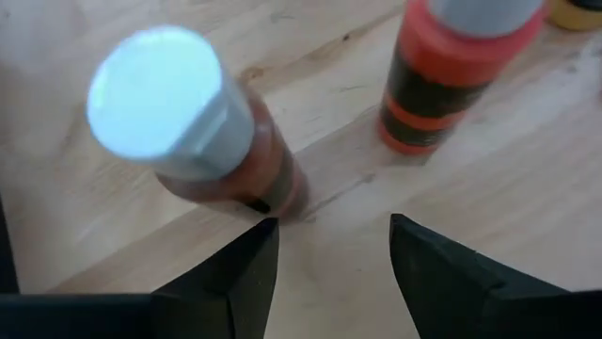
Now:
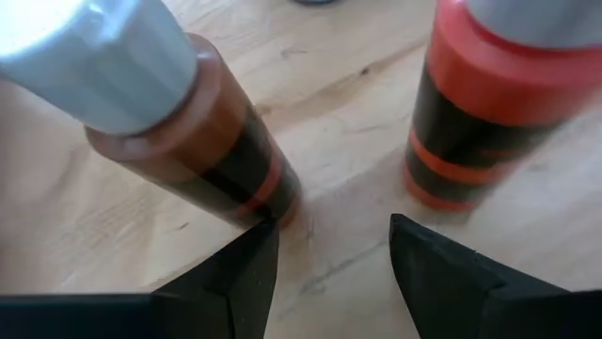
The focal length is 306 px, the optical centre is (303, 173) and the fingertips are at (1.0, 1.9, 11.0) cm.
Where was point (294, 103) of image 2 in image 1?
[283, 66]
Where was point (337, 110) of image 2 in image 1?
[322, 72]
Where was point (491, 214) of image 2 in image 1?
[446, 156]
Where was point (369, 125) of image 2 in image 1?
[350, 85]
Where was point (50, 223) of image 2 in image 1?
[67, 175]
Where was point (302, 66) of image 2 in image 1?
[289, 31]
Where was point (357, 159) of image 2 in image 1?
[341, 115]
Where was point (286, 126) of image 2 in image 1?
[277, 87]
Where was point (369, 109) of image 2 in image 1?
[350, 71]
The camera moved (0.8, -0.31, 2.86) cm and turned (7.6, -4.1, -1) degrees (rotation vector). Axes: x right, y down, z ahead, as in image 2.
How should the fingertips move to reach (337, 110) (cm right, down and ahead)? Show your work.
In image 1: (322, 72)
Lens distortion: small
Corrected for the turn = (322, 72) rotated by (-7.6, 4.1, 1) degrees = (344, 115)
Parallax in x = 344 - 337 = 7 px, too small to triangulate
Depth by eye ≈ 15.3 cm
Right of the camera = (x - centre x) · depth / focal length = (337 - 303) · 15.3 / 306 = 1.7 cm
Down from the camera = (y - centre y) · depth / focal length = (110 - 173) · 15.3 / 306 = -3.2 cm
Offset = (right, down, depth) - fingertips = (1.7, -3.2, 15.3) - (1.0, 1.9, 11.0) = (0.7, -5.1, 4.3) cm
Would closing now pinch that exact spot? no
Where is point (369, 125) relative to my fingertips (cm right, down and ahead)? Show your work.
In image 1: (350, 85)
Lens distortion: small
Corrected for the turn = (350, 85) rotated by (-7.6, 4.1, 1) degrees = (372, 128)
Parallax in x = 372 - 369 = 3 px, too small to triangulate
Depth by eye ≈ 14.6 cm
Right of the camera = (x - centre x) · depth / focal length = (369 - 303) · 14.6 / 306 = 3.1 cm
Down from the camera = (y - centre y) · depth / focal length = (125 - 173) · 14.6 / 306 = -2.3 cm
Offset = (right, down, depth) - fingertips = (3.1, -2.3, 14.6) - (1.0, 1.9, 11.0) = (2.1, -4.2, 3.6) cm
Would closing now pinch that exact spot? no
